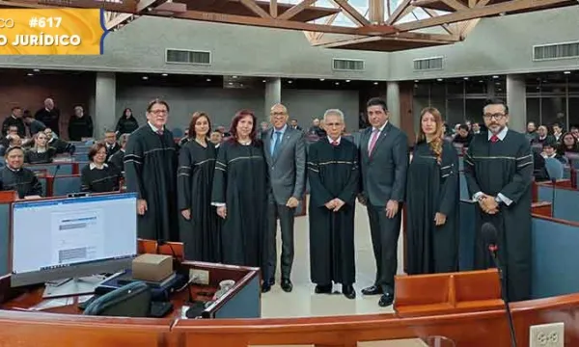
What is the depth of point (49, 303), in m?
2.077
